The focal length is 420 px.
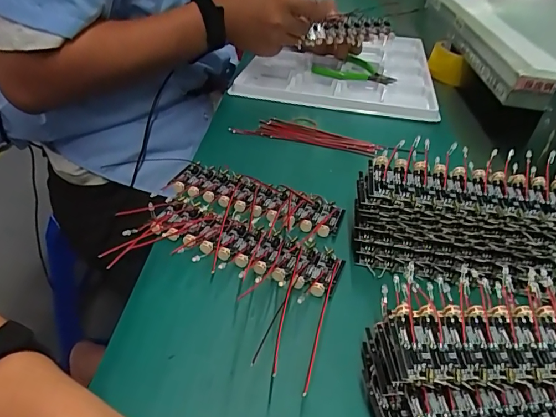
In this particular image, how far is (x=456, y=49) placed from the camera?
75.1 cm

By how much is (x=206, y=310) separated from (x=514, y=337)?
19.7cm

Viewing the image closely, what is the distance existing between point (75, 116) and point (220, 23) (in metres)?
0.234

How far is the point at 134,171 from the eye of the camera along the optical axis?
629mm

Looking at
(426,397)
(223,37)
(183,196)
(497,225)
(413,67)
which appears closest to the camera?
(426,397)

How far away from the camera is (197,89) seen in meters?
0.671

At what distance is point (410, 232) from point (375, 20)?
459 mm

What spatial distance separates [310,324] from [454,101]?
0.560 meters

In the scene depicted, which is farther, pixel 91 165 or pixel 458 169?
pixel 91 165

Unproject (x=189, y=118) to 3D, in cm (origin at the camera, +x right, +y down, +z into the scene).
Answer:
(-14.3, -14.5, 68.1)

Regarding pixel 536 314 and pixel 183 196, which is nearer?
pixel 536 314

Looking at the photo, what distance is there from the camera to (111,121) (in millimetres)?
599

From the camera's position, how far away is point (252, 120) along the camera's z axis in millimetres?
615

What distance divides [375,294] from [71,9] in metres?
0.429

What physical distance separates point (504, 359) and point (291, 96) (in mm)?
420

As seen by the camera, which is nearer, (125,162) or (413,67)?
(125,162)

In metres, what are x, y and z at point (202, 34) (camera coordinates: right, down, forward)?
(-0.099, -0.229, 0.555)

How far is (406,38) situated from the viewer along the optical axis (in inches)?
33.80

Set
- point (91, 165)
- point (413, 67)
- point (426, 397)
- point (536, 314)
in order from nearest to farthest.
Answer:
1. point (426, 397)
2. point (536, 314)
3. point (91, 165)
4. point (413, 67)

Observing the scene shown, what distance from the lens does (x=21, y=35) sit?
0.443m

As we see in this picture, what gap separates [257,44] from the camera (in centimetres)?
58.8

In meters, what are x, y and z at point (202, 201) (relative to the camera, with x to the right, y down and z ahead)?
(-0.068, -0.007, 0.381)

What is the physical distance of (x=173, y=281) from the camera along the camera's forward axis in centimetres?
30.4
